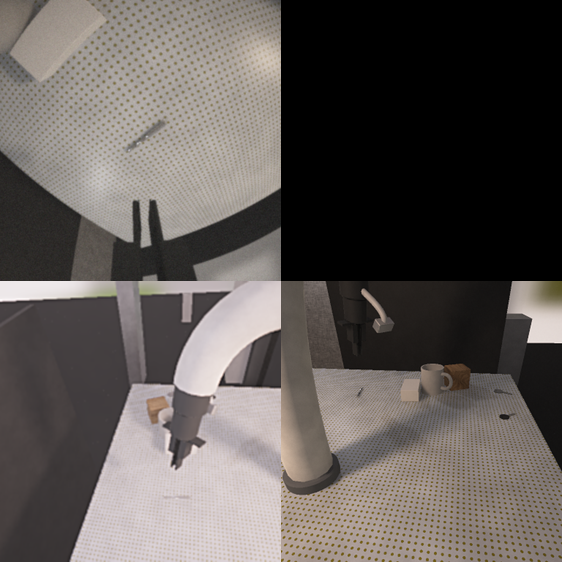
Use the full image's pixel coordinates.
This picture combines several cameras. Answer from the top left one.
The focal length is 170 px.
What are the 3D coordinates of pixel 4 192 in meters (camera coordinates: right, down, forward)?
(-0.470, 0.171, 0.439)

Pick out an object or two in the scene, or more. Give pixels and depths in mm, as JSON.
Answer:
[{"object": "mug", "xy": [1, 23], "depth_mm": 81}, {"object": "block", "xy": [56, 33], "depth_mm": 120}]

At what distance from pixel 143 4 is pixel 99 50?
0.229 feet

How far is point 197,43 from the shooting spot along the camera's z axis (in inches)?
6.46

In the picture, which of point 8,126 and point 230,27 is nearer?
point 230,27

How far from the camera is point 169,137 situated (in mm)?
230

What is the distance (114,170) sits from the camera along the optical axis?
0.26 metres

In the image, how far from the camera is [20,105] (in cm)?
18.7

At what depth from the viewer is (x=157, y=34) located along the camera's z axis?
15.8cm

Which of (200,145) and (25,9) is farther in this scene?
(200,145)

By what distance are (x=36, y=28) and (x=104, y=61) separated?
3.20 inches

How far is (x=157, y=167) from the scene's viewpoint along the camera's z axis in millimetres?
260

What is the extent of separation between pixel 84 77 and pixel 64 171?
0.514 ft

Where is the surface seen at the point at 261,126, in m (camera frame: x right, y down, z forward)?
(0.194, -0.026, 0.226)

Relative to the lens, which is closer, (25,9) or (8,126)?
(25,9)

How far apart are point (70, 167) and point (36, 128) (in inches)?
3.22

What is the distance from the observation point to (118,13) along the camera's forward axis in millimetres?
143

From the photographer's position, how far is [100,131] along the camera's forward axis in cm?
21.9
